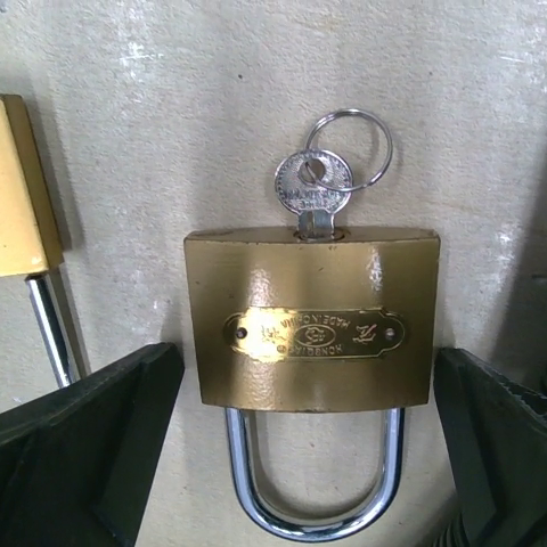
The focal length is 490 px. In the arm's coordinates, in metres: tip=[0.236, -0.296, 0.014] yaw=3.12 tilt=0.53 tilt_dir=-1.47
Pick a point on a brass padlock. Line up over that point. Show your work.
Brass padlock: at (315, 295)
Going straight down, the gripper lands at: (305, 356)
Error right in the image ≈ 0.003 m
Error up in the image ≈ 0.024 m
Image right, in the arm's axes = (cos(yaw), sin(yaw)) = (cos(3.12), sin(3.12)) = (-1.000, 0.022)
Image up, in the arm's axes = (-sin(yaw), cos(yaw)) = (-0.022, -1.000)
Move = error right · image right + error up · image up = 0.003 · (-1.000, 0.022) + 0.024 · (-0.022, -1.000) = (-0.004, -0.024) m
Target = tip + move = (0.236, -0.296) + (-0.004, -0.024) = (0.232, -0.320) m
Distance to move = √((-0.004)² + (-0.024)²) = 0.024 m
Already lined up (within 0.02 m)? 0.024 ≥ 0.02, so no
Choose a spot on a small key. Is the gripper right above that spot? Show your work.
Small key: at (311, 202)
Going straight down, the gripper lands at: (305, 356)
Error right in the image ≈ 0.002 m
Error up in the image ≈ 0.047 m
Image right, in the arm's axes = (cos(yaw), sin(yaw)) = (cos(3.12), sin(3.12)) = (-1.000, 0.022)
Image up, in the arm's axes = (-sin(yaw), cos(yaw)) = (-0.022, -1.000)
Move = error right · image right + error up · image up = 0.002 · (-1.000, 0.022) + 0.047 · (-0.022, -1.000) = (-0.003, -0.047) m
Target = tip + move = (0.236, -0.296) + (-0.003, -0.047) = (0.233, -0.343) m
Distance to move = √((-0.003)² + (-0.047)²) = 0.047 m
Lined up (within 0.02 m)? 0.047 ≥ 0.02, so no
